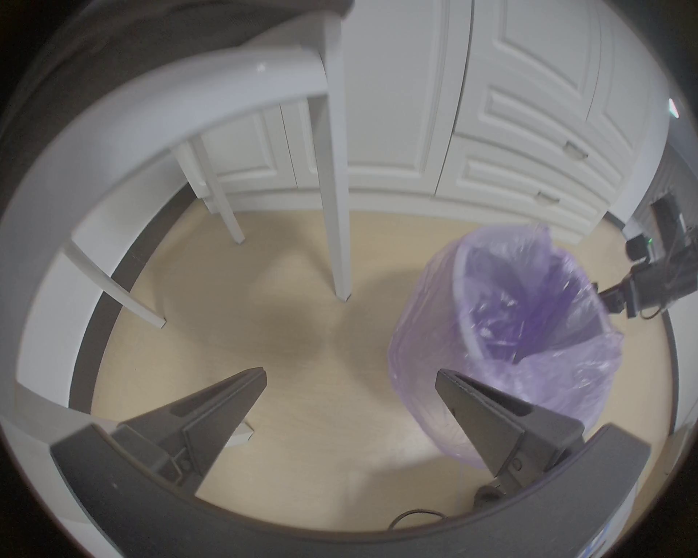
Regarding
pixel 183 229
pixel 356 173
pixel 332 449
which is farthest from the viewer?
pixel 183 229

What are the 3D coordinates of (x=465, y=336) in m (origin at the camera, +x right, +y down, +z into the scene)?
(0.080, 0.039, 0.113)

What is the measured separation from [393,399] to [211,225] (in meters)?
0.770

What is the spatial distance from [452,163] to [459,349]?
490 millimetres

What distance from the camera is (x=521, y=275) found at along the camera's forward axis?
182 mm

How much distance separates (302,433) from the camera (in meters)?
0.258

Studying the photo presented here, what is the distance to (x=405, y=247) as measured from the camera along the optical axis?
48.7 centimetres

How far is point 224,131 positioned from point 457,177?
645mm

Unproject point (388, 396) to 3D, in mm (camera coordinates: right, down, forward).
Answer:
(70, 207, 292)

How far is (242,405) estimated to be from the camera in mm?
69

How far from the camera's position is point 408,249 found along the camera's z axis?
484 millimetres

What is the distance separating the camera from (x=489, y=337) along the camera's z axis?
0.209 metres

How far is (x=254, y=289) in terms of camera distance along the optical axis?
16.64 inches

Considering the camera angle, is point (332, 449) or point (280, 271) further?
point (280, 271)

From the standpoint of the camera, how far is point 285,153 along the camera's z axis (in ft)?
1.398

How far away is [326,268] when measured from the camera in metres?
0.452

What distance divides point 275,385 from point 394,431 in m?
0.226

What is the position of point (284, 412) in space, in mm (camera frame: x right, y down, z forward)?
(-114, 235, 277)

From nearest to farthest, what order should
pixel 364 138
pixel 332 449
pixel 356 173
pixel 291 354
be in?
pixel 332 449 < pixel 291 354 < pixel 364 138 < pixel 356 173

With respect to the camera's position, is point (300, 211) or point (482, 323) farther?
point (300, 211)

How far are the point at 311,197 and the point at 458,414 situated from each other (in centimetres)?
60.0

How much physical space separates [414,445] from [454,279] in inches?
11.76

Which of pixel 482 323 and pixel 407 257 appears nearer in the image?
pixel 482 323
